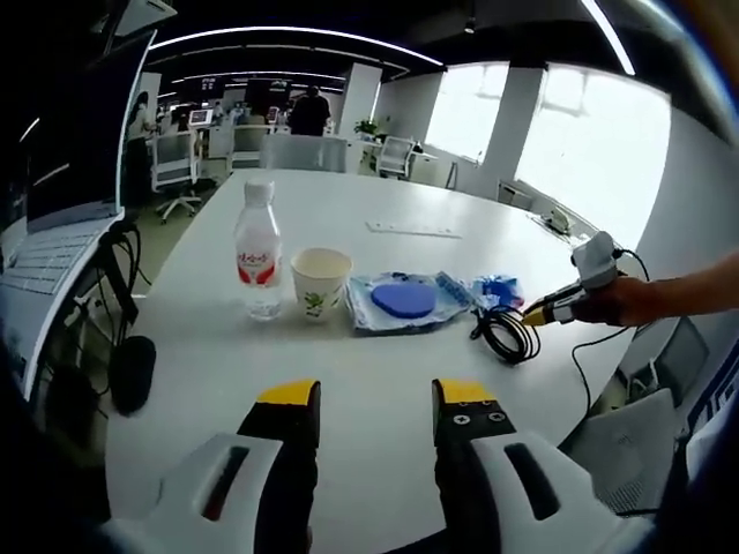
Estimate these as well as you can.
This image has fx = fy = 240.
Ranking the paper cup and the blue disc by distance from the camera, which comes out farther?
The blue disc.
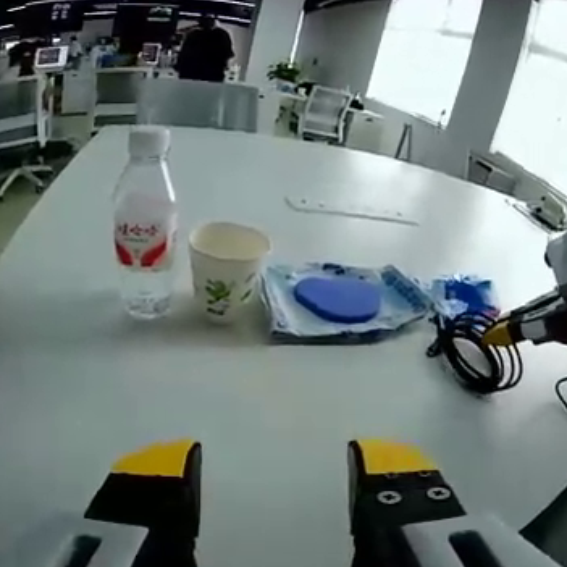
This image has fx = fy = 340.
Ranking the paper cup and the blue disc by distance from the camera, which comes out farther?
The blue disc.
